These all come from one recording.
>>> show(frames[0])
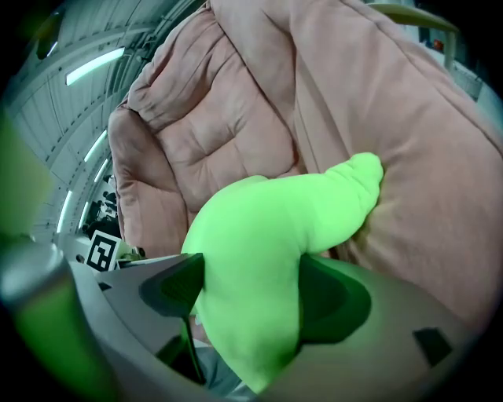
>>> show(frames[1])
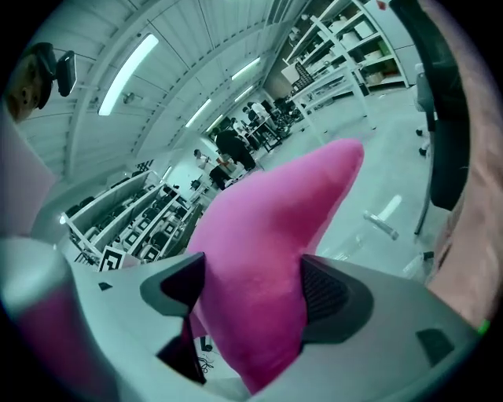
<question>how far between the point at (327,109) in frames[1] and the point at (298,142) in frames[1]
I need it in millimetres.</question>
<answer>around 1445 millimeters</answer>
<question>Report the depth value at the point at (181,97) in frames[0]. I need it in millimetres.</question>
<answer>around 223 millimeters</answer>
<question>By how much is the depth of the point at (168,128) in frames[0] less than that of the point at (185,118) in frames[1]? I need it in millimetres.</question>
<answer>3124 millimeters</answer>
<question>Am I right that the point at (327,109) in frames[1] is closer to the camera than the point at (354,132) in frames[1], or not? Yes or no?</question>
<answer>no</answer>
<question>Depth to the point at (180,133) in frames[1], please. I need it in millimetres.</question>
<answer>around 3806 millimeters</answer>
